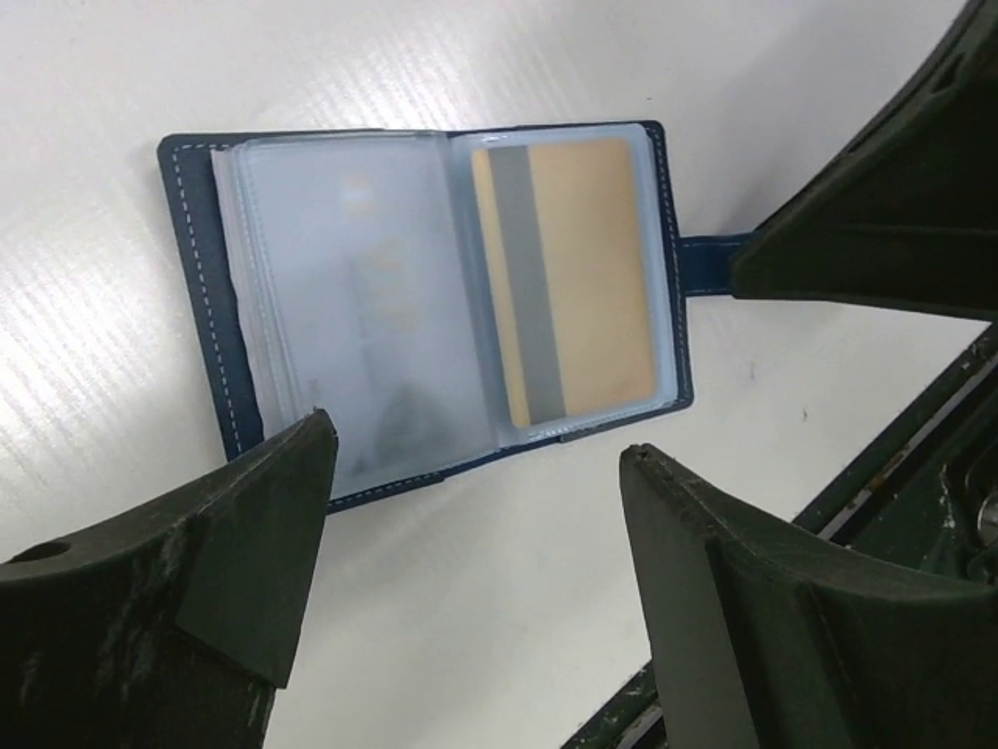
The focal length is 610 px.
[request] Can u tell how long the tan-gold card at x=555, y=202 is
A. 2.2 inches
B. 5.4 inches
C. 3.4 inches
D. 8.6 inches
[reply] C
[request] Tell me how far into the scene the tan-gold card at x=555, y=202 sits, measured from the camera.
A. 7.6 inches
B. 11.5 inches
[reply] A
